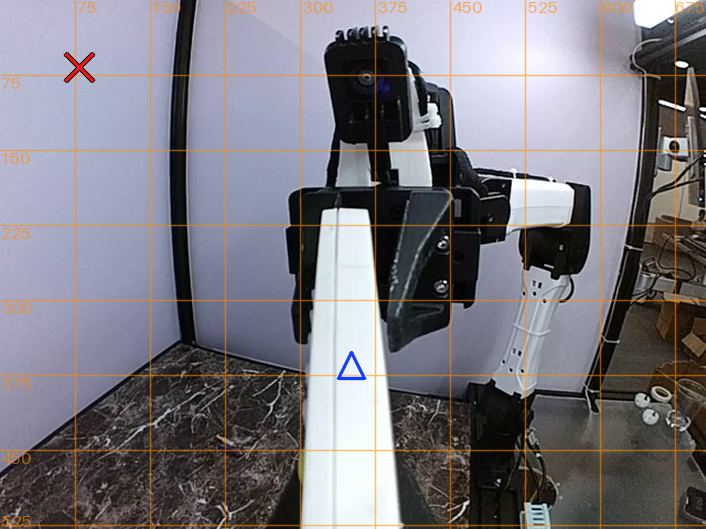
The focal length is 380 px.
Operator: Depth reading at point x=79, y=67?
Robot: Maybe 20.1 inches.
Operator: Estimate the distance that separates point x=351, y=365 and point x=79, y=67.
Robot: Looks like 29.9 inches.
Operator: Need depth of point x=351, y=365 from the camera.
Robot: Close to 2.8 inches.
